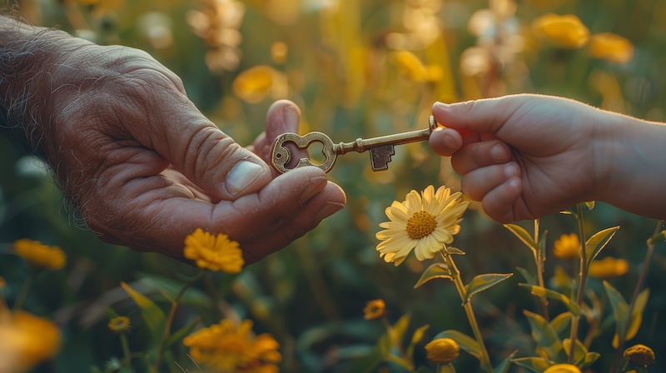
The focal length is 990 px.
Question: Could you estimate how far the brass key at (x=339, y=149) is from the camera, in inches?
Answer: 17.2 in.

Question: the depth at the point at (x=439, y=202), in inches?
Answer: 16.4 in.

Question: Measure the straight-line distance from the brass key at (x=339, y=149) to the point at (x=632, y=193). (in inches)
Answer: 5.0 in.

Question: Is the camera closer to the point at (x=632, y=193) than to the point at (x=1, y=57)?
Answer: Yes.

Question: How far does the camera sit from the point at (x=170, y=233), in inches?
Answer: 17.0 in.

